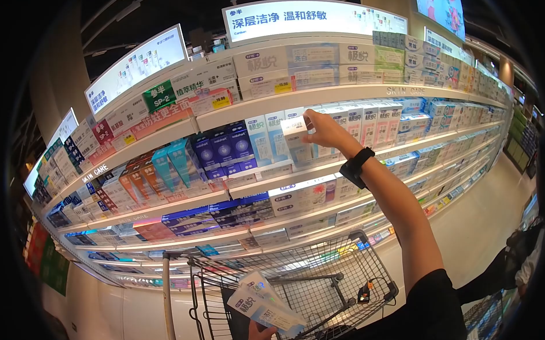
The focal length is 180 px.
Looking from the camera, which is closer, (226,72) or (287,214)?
(226,72)

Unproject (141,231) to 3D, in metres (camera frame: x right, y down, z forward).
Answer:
(-0.603, 0.273, 0.608)

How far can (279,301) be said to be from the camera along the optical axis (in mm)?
336

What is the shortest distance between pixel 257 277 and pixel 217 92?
1.404 ft

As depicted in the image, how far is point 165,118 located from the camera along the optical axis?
36.0 cm

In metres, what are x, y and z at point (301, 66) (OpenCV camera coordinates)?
(0.063, -0.231, 0.343)

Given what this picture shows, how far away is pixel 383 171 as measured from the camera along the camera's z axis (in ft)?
0.891

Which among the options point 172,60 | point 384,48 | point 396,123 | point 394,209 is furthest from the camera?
point 172,60

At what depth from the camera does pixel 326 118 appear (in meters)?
0.348

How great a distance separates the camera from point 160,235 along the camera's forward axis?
642 mm

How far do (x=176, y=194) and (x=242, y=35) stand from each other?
2.188ft

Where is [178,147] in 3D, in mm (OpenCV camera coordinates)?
(-259, -63, 437)

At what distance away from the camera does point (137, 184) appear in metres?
0.462

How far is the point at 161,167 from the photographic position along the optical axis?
447mm

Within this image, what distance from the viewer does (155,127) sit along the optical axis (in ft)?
1.186

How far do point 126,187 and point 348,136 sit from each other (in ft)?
2.229

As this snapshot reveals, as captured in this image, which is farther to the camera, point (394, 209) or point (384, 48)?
point (384, 48)

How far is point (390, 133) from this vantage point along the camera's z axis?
517mm

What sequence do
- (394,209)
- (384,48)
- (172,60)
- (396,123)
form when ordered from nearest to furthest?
(394,209) → (384,48) → (396,123) → (172,60)

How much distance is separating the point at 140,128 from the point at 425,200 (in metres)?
1.669

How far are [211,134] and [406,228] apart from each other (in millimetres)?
534

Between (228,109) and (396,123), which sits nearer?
(228,109)

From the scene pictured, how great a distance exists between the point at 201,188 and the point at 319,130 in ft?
1.265
